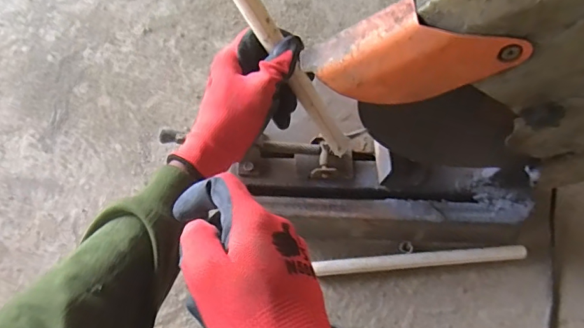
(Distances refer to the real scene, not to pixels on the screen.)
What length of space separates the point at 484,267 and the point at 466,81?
0.462m

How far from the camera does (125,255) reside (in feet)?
1.057

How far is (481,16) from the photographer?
0.971 feet

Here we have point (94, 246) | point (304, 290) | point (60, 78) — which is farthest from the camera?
point (60, 78)

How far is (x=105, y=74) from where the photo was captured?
0.834 m

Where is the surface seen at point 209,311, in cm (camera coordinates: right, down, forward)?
(-4.6, 8.2, 24.5)

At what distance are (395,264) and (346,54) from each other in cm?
43.6

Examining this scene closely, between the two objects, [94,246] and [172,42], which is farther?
[172,42]

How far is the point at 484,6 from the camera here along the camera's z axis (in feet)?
0.958

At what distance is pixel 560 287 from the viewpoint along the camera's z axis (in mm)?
705

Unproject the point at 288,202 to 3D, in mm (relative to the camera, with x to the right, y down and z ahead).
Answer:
(-6, 57, 659)

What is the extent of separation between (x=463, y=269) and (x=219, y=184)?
536 mm

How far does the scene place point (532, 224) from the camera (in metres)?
0.729

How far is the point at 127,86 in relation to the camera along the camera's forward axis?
82.6 centimetres

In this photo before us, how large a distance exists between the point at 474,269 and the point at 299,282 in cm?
52.7

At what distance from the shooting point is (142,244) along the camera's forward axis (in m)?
0.330

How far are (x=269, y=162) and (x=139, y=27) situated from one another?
443 millimetres

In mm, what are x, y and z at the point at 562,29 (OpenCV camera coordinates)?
(175, -88, 299)

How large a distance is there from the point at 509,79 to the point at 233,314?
0.862ft

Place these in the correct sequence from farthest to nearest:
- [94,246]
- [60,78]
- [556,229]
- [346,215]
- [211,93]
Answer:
[60,78]
[556,229]
[346,215]
[211,93]
[94,246]

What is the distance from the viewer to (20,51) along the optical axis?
33.75 inches

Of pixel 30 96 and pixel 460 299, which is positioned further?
pixel 30 96

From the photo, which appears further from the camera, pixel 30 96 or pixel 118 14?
pixel 118 14
